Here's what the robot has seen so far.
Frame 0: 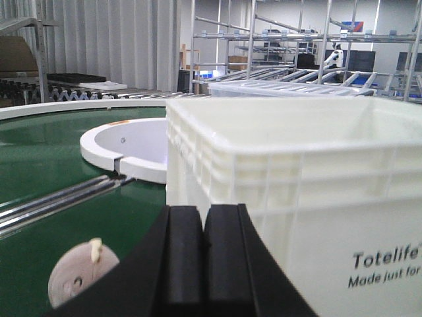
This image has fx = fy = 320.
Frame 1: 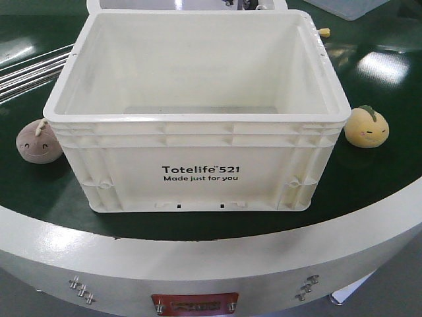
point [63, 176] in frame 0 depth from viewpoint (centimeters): 78
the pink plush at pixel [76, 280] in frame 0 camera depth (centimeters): 34
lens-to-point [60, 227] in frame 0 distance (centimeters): 56
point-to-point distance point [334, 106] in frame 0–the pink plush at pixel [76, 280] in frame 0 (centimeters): 48
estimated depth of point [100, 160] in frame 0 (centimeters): 82
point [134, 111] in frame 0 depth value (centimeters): 164
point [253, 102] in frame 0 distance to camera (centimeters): 53
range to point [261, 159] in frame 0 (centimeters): 26
